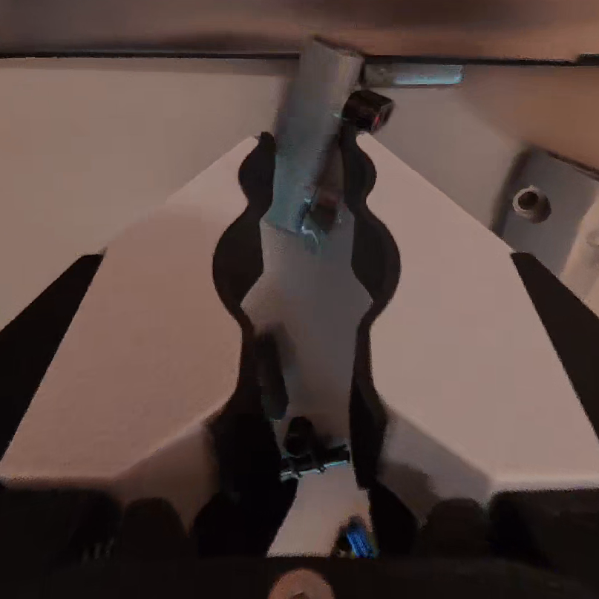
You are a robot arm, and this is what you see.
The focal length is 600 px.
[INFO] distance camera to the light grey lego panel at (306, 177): 0.144m.
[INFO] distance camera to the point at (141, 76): 0.158m.
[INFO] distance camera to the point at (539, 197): 0.143m.
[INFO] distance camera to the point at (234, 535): 0.193m.
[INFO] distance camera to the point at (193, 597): 0.056m.
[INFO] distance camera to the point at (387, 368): 0.078m.
